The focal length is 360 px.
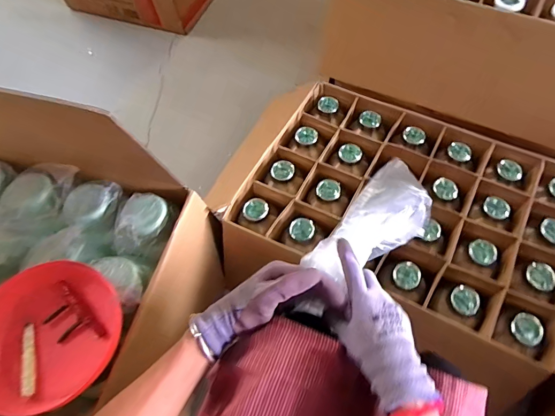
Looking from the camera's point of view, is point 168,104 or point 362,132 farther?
point 168,104

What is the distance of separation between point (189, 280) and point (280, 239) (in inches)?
8.31

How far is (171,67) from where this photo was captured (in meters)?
1.189

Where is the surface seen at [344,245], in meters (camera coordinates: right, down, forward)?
(0.080, 0.044, 0.416)

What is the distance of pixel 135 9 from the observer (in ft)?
4.106

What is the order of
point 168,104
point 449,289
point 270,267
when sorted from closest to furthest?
1. point 270,267
2. point 449,289
3. point 168,104

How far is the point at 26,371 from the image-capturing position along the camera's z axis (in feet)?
1.935

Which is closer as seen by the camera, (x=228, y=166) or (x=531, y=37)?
(x=531, y=37)

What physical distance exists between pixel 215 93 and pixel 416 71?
24.33 inches

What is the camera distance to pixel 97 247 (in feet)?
2.310

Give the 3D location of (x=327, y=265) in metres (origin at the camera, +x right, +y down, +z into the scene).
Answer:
(0.060, 0.067, 0.413)

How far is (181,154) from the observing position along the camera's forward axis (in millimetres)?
1095

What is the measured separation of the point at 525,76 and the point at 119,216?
883 millimetres

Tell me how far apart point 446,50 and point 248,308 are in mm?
723

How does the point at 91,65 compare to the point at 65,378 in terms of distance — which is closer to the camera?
the point at 65,378

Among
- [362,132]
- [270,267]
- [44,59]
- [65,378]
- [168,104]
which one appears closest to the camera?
[270,267]

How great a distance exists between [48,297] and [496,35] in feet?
3.222

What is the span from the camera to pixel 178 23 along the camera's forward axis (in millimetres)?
1228

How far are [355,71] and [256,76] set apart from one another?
15.52 inches

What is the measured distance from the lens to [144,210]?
27.46 inches

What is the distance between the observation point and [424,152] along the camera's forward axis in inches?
32.96

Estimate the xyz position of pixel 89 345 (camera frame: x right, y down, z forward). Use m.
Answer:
(-0.296, 0.220, 0.602)

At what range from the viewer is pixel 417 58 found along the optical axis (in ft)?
2.650
